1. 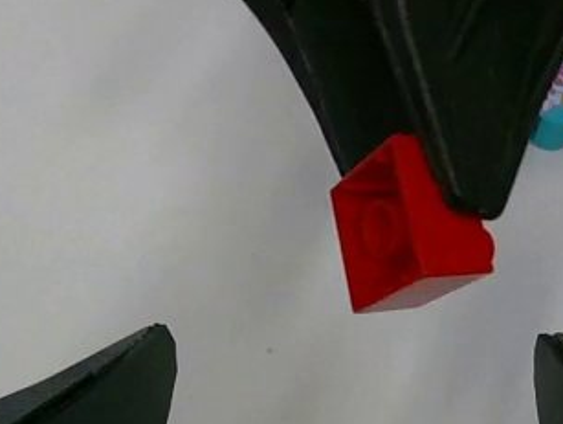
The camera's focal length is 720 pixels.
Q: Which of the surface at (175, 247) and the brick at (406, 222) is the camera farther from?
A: the surface at (175, 247)
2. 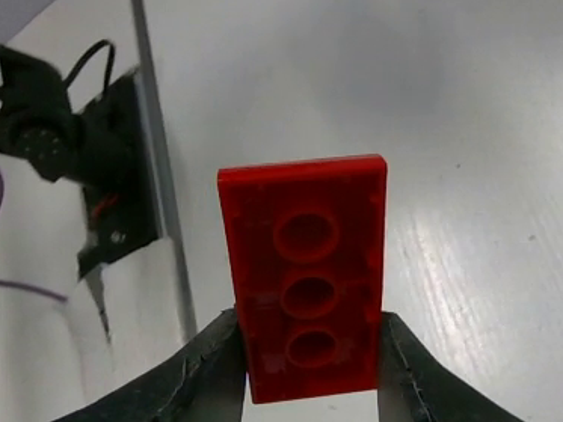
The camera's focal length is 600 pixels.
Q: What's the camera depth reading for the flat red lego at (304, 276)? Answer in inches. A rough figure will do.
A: approx. 5 inches
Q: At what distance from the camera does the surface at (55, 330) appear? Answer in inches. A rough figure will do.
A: approx. 25 inches
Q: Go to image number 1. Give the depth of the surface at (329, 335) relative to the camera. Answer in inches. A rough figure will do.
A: approx. 17 inches
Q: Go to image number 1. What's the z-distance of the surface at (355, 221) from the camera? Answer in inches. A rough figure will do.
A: approx. 7 inches
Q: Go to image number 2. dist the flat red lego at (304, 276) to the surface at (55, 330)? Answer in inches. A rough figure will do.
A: approx. 23 inches
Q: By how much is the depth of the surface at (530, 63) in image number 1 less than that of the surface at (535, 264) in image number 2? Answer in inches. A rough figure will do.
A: 8 inches
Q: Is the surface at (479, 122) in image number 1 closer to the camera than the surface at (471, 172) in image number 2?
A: yes
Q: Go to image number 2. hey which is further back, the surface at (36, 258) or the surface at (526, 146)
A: the surface at (36, 258)
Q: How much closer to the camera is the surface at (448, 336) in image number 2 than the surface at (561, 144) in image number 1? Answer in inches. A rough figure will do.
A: 4 inches
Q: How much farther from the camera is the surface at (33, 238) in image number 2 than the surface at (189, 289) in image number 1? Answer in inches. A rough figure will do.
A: 10 inches
